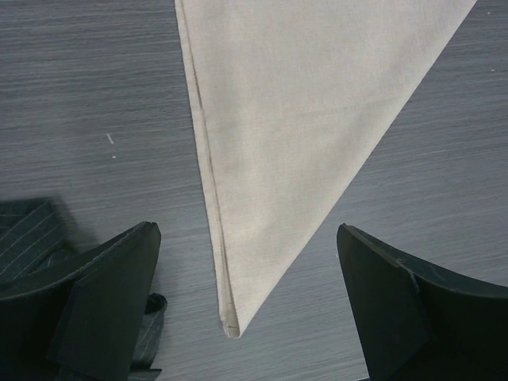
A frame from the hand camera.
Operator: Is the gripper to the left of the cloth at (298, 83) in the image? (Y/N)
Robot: Y
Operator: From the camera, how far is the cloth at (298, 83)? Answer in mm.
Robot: Approximately 326 millimeters
